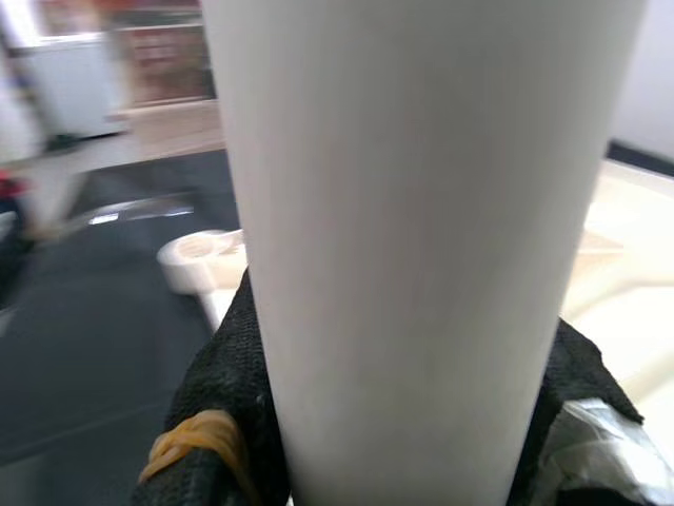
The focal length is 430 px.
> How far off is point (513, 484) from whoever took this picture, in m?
Around 0.06 m.
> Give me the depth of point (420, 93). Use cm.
Around 4 cm.
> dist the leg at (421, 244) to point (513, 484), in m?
Around 0.04 m.
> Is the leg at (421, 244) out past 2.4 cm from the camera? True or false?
True.
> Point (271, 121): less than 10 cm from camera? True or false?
True.
